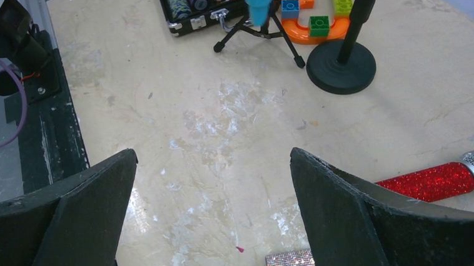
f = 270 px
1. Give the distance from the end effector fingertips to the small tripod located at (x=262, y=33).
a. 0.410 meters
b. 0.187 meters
a.
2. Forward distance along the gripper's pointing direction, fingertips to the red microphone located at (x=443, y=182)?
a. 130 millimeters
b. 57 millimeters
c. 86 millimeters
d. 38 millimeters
c.
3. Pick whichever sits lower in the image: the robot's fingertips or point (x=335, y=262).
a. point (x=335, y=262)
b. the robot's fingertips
a.
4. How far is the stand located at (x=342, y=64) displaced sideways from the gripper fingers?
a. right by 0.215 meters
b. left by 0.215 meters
a.
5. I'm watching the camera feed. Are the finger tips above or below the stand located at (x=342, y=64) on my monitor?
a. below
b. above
a.
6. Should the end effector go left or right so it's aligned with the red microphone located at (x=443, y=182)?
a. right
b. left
a.
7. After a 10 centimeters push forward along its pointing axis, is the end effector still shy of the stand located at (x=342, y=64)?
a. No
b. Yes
b.
